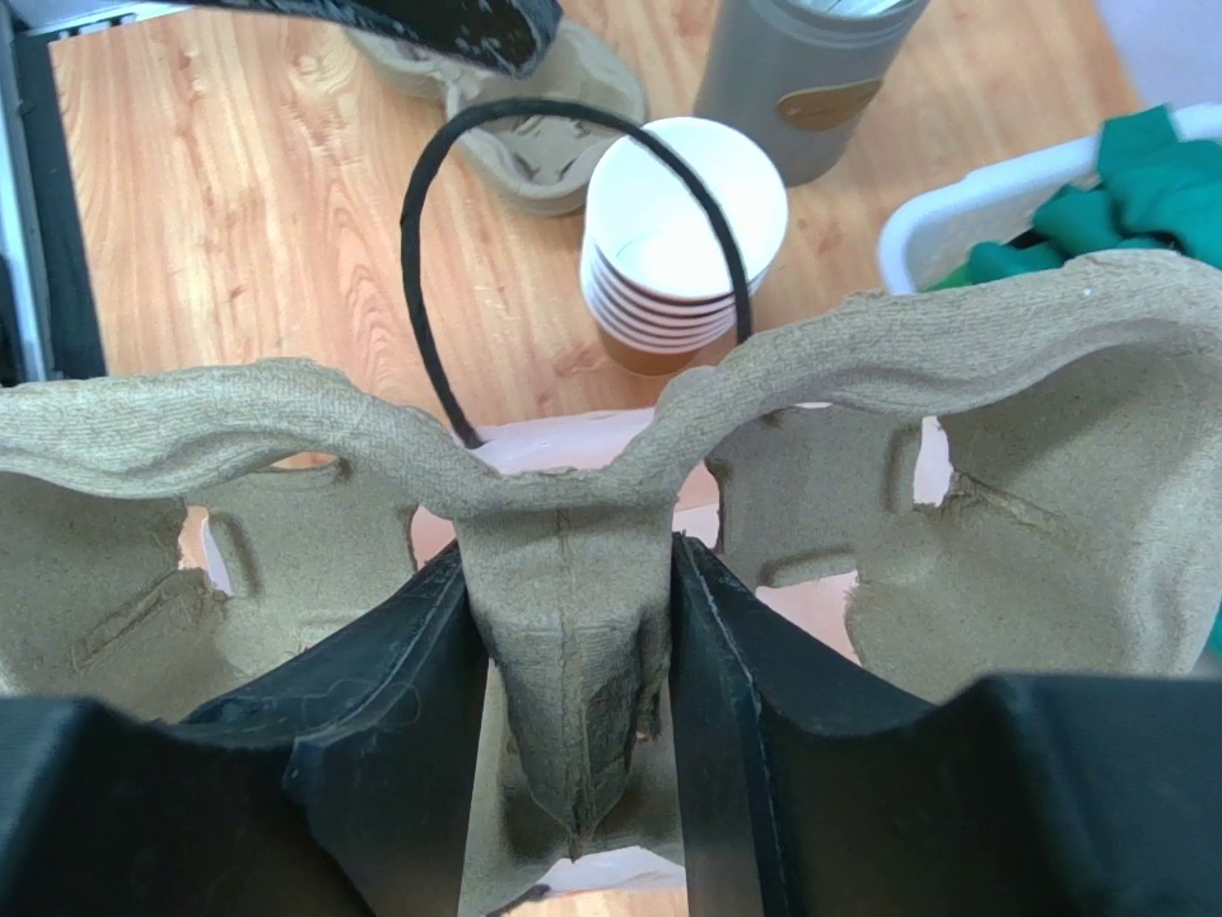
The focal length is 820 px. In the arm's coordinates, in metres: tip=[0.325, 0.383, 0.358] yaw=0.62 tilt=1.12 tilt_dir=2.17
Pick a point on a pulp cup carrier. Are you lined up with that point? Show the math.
Pulp cup carrier: pixel (564, 573)
Going straight down, the gripper lands at: (571, 549)
Offset right in the image ~ -0.002 m
Offset up in the image ~ -0.008 m
Image right, in the arm's axes = (cos(yaw), sin(yaw)) = (cos(0.62), sin(0.62)) = (0.814, 0.581)
Image up, in the arm's axes = (-sin(yaw), cos(yaw)) = (-0.581, 0.814)
Move = offset right * image right + offset up * image up = -0.002 * (0.814, 0.581) + (-0.008) * (-0.581, 0.814) = (0.003, -0.008) m
Goal = tip + move = (0.325, 0.383) + (0.003, -0.008) = (0.328, 0.375) m
Distance to move = sqrt(0.003**2 + (-0.008)**2) = 0.009 m
Lined up (within 0.02 m)? 0.009 < 0.02, so yes
